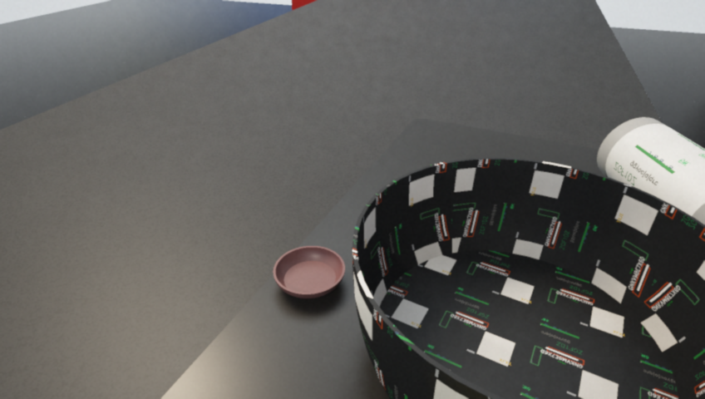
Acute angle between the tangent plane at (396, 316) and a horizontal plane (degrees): 0
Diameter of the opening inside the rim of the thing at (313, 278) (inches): 1.9
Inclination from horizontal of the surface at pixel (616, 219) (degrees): 85
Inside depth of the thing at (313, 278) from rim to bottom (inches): 0.4
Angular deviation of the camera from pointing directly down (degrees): 57
